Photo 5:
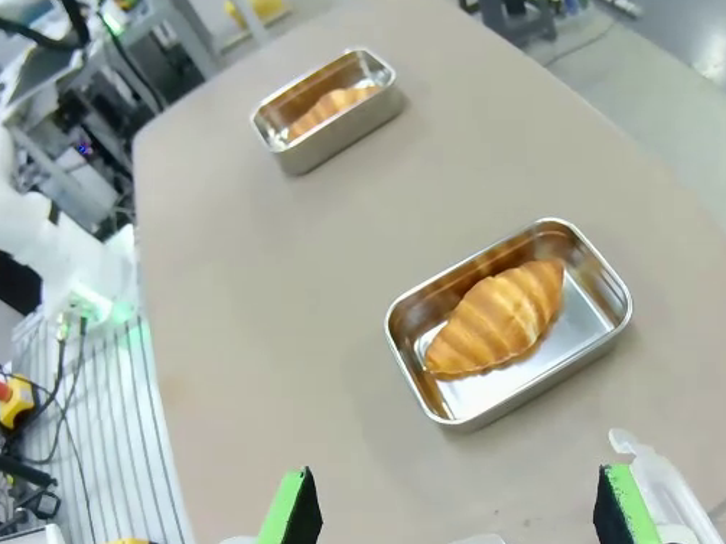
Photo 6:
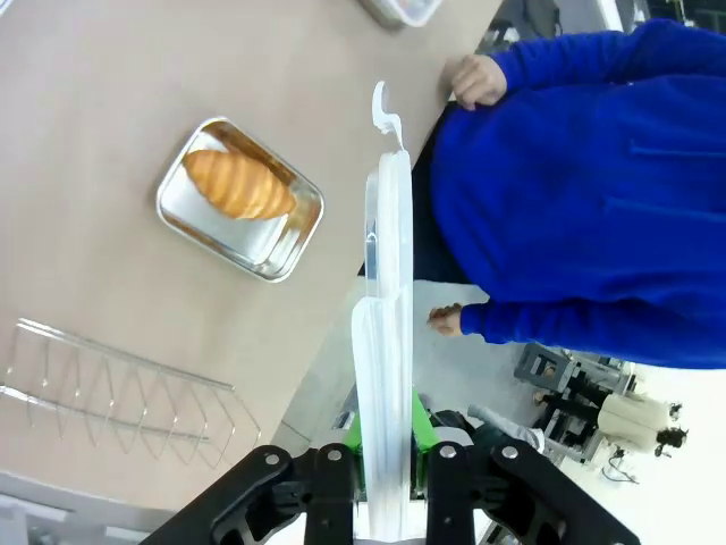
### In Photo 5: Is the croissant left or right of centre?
Right.

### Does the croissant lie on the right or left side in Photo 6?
Left.

